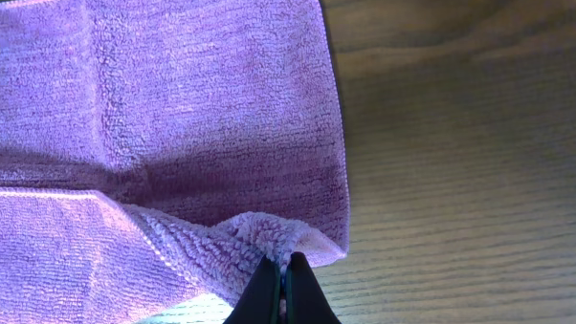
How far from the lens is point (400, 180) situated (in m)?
0.183

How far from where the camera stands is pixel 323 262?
0.578 ft

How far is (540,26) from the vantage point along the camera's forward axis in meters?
0.182

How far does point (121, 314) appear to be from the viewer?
0.581ft

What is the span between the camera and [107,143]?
0.190 meters

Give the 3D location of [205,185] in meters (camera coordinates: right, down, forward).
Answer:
(-0.050, 0.014, 0.186)

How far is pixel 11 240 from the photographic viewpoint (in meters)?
0.191

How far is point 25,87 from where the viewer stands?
0.199 meters

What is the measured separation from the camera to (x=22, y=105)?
19.8cm

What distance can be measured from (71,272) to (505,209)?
25.9 cm

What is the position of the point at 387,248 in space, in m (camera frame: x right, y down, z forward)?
(0.057, 0.051, 0.181)

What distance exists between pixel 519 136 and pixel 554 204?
0.139ft

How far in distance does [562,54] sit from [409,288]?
0.161m

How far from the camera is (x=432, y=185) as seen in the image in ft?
0.594

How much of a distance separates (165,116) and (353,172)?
120 millimetres

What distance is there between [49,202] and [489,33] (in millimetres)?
287

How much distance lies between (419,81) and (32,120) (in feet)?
0.807

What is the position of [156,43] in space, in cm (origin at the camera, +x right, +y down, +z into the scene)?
(-8.3, -7.5, 19.3)
